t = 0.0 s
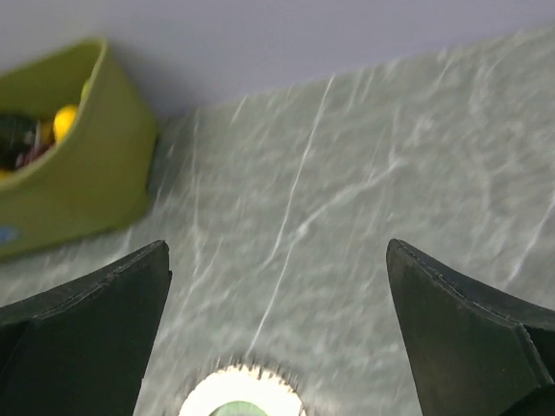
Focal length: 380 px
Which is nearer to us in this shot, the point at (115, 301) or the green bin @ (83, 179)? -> The point at (115, 301)
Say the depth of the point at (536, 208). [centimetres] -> Around 36.5 cm
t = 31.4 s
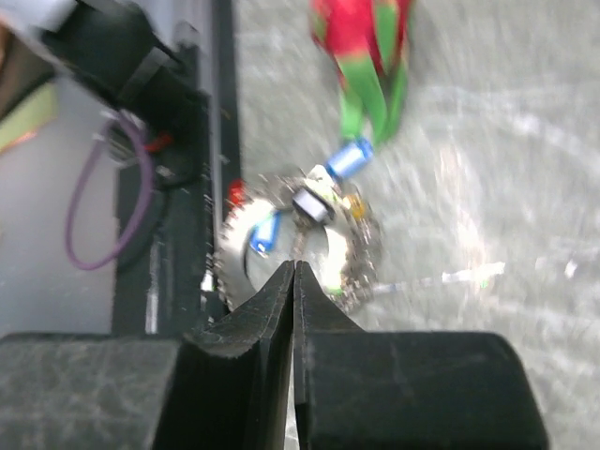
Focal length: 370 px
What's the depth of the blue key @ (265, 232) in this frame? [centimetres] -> Around 35.0 cm
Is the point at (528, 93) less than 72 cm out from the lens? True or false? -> True
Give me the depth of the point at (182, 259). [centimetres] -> Around 37.1 cm
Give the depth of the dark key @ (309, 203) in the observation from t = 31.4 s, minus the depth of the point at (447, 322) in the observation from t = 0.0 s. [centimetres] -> 25.2 cm
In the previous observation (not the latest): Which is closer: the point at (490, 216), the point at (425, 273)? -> The point at (425, 273)
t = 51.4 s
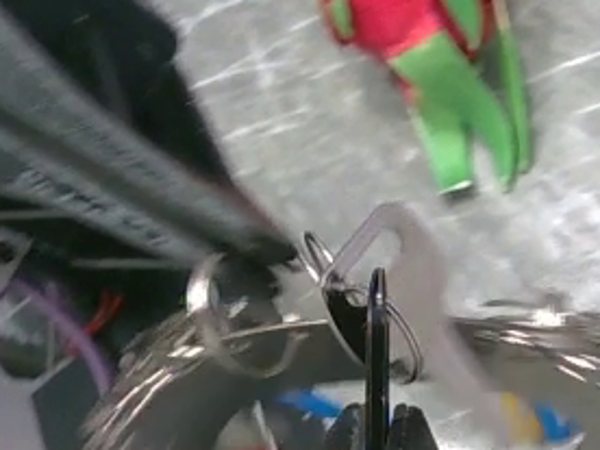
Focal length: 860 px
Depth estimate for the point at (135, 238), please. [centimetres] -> Around 15.2 cm
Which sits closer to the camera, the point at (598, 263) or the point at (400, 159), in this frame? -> The point at (598, 263)
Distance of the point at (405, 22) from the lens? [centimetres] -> Around 41.7 cm
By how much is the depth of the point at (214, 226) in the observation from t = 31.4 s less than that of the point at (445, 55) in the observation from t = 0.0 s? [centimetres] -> 14.6 cm
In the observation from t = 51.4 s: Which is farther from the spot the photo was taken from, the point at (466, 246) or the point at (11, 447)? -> The point at (11, 447)
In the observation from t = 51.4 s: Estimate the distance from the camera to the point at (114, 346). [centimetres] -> Around 50.5 cm
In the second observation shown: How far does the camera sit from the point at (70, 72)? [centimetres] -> Around 32.3 cm
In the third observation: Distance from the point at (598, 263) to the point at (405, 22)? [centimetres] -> Around 14.7 cm
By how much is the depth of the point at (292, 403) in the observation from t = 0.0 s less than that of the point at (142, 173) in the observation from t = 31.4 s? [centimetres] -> 7.3 cm
